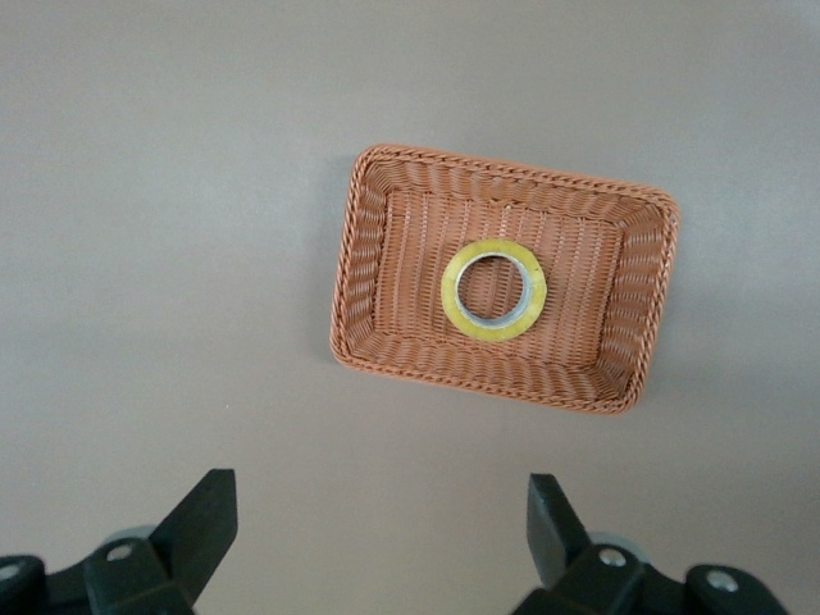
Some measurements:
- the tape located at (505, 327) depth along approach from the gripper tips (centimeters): 38.1
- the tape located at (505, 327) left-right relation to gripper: right
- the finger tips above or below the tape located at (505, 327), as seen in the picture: below
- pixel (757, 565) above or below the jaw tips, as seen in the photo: below
